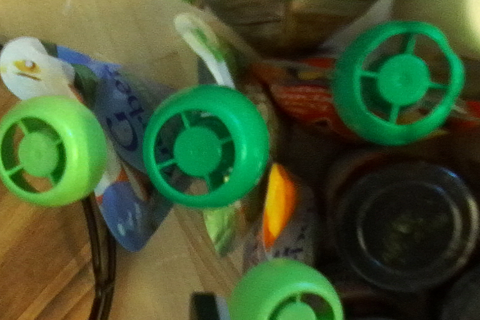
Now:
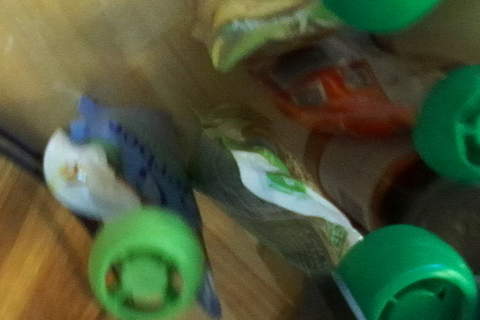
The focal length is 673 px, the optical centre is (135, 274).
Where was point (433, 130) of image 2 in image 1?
[342, 78]
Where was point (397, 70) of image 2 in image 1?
hidden
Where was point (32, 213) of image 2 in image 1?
hidden
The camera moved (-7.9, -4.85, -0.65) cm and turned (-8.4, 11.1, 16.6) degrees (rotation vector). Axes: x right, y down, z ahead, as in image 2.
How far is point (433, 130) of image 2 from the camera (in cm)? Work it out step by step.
Match in image 1: (342, 78)
Lens distortion: small
Without the rotation = (342, 78) rotated by (8.4, -11.1, -16.6) degrees = (135, -60)
Parallax in x = 135 - 433 = -298 px
Pixels from centre = 135 - 135 = 0 px
Depth = (focal length · move right - pixels from centre · move ahead) / parallax = (673 · (-7.9) - 0 · (-0.65)) / (-298) = (-5316.7 - 0) / (-298) = -5316.7 / (-298) = 17.8 cm
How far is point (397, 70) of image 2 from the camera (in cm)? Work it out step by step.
Match in image 1: hidden, so can't triangulate
Estimated depth ≈ 23.7 cm
